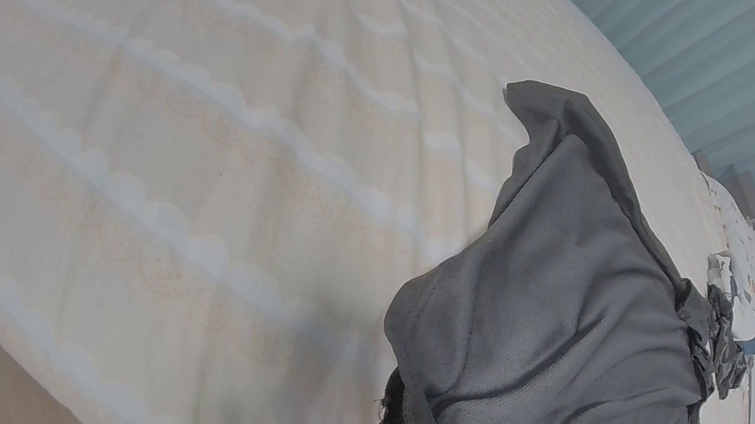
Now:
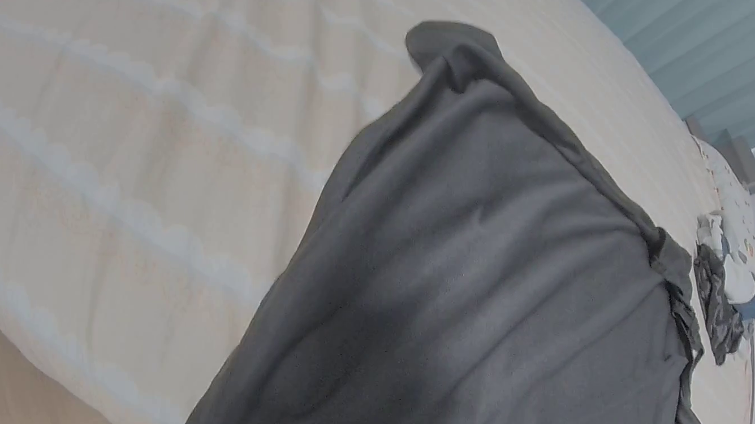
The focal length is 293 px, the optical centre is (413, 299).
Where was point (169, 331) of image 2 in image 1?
[299, 414]
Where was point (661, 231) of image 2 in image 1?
[688, 282]
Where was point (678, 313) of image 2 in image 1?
[697, 357]
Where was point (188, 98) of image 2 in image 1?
[293, 142]
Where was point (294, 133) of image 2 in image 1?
[410, 198]
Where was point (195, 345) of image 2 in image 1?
out of view
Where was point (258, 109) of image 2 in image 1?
[372, 166]
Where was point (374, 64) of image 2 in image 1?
[468, 121]
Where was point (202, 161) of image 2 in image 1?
[320, 222]
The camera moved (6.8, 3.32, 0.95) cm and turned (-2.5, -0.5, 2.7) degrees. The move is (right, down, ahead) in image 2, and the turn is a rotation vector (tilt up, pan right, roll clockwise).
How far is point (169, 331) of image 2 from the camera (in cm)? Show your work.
Same point in image 1: (299, 414)
Lens distortion: too large to triangulate
Depth by eye ≈ 11.4 cm
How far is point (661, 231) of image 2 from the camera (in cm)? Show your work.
Same point in image 1: (688, 282)
Lens distortion: too large to triangulate
Depth by eye ≈ 32.4 cm
